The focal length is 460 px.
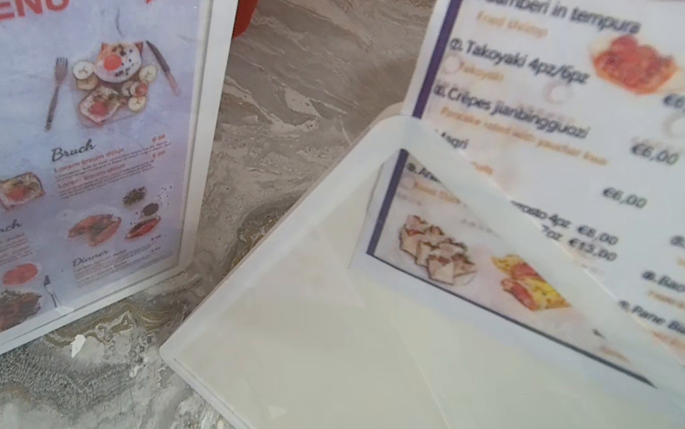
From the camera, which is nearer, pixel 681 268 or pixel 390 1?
pixel 681 268

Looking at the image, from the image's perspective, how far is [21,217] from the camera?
164 millimetres

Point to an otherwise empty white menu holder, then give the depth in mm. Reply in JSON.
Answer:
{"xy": [416, 362], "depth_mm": 194}

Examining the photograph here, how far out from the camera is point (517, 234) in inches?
5.85

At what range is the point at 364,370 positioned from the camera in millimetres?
209

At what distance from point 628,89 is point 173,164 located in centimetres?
16.7

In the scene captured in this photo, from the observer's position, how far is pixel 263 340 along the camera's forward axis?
8.72 inches

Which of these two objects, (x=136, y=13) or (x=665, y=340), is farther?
(x=665, y=340)

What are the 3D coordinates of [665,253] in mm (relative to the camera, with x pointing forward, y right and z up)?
(147, 85, -9)

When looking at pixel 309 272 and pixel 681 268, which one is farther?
pixel 309 272

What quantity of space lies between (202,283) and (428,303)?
0.181 m

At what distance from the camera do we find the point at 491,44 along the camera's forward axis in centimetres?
13.3

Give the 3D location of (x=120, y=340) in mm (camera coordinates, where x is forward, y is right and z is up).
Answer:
(264, -139, -74)

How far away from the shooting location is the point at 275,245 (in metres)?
0.187

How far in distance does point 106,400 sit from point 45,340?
0.162ft

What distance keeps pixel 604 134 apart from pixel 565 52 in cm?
2.3

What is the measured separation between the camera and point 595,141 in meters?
0.138

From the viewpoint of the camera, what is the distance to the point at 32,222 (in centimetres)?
16.9
